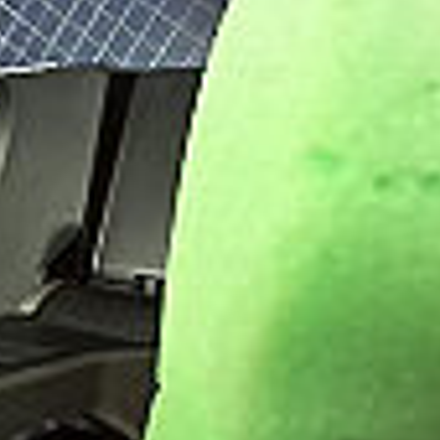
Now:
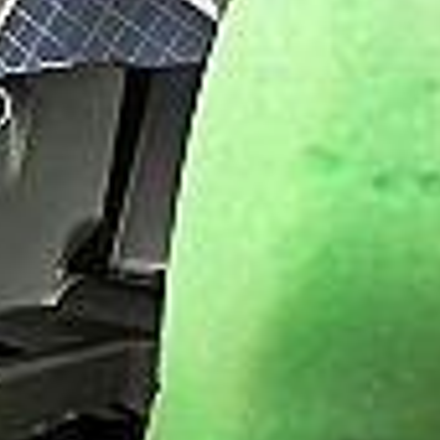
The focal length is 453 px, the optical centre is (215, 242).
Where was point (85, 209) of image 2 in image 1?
[65, 215]
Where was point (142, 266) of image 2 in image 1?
[121, 271]
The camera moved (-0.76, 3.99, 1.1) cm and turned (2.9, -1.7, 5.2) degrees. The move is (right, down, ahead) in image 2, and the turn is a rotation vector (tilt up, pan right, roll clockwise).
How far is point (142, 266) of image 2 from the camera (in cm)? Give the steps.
Same point in image 1: (121, 271)
Lens distortion: small
Without the rotation = (121, 271) rotated by (-2.9, 1.7, -5.2) degrees = (139, 302)
Shift in y = 302 − 266 = 36 px
Pixels from centre = 302 − 242 = 60 px
Depth = (focal length × move down − pixels from centre × move ahead) ÷ shift = (453 × 3.99 − 60 × 1.1) ÷ 36 = (1807.47 − 66) ÷ 36 = 1741.47 ÷ 36 = 48.4 cm
